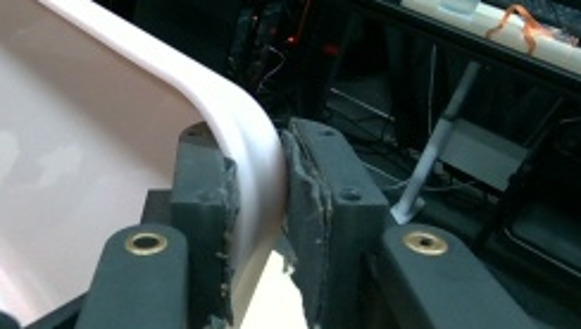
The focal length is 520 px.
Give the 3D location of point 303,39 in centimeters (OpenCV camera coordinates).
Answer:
(4.7, -49.6, 205.5)

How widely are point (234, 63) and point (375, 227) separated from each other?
68.12 inches

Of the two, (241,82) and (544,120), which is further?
(241,82)

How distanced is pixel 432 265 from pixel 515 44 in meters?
1.095

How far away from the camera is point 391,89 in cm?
207.8

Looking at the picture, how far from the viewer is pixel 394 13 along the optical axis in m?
0.995

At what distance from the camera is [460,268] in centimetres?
7.0

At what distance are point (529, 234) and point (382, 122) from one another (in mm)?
1188

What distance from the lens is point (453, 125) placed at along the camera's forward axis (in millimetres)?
1586

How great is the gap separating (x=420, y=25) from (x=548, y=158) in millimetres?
383

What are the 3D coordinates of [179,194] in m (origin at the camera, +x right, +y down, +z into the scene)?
(-0.017, 0.005, 0.078)

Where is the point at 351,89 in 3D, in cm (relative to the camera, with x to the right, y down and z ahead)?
(24.9, -32.1, 224.7)

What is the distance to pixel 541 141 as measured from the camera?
43.05 inches

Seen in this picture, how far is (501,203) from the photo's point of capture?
1.173 meters

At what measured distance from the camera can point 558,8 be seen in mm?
1398

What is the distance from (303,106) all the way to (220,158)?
6.134 feet

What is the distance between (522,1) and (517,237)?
0.630 metres

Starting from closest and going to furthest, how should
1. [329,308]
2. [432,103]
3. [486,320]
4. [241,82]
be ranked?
[486,320] → [329,308] → [432,103] → [241,82]

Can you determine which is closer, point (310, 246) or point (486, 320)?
point (486, 320)

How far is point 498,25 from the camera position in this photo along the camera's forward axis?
3.762 ft

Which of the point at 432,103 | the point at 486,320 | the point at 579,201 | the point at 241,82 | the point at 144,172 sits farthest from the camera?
the point at 241,82

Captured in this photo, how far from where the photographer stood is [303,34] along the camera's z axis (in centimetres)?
205.1

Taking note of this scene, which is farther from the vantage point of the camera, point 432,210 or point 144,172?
point 432,210
